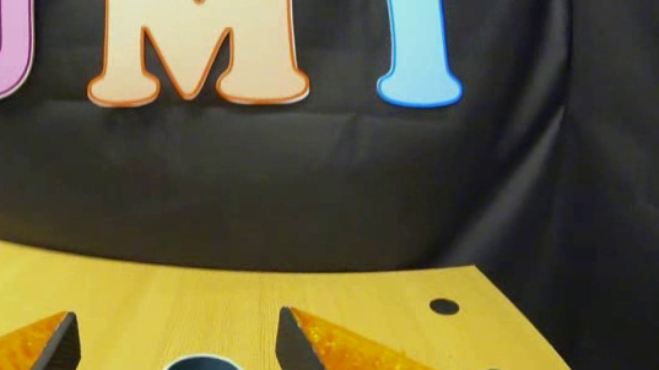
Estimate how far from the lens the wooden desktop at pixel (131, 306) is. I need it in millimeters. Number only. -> 526
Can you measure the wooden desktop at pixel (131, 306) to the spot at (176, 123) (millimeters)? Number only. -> 346
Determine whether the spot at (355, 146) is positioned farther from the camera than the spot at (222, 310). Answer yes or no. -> Yes
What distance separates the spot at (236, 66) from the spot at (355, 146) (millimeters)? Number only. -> 250
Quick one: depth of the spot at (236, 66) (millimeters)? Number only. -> 591
